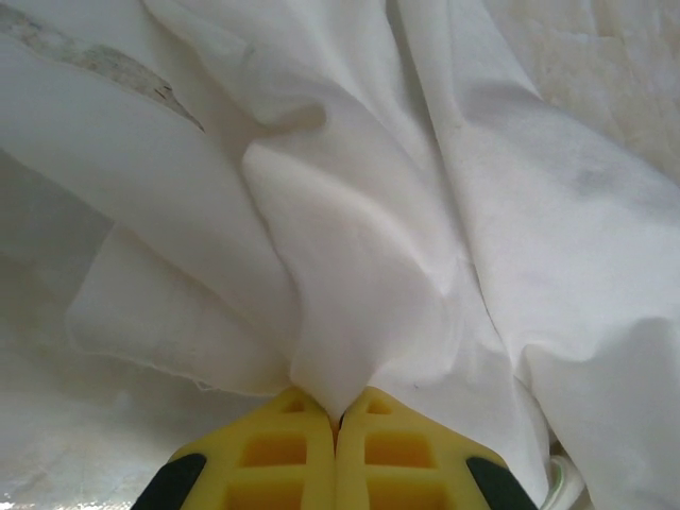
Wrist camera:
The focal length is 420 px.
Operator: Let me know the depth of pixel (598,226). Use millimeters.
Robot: 172 millimeters
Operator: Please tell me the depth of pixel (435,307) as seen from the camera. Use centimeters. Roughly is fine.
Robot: 16 centimeters
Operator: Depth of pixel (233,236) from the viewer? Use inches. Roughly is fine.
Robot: 5 inches
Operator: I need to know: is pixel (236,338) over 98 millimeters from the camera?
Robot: Yes
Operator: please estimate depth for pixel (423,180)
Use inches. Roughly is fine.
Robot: 6 inches
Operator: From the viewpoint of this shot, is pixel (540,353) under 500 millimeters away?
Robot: Yes
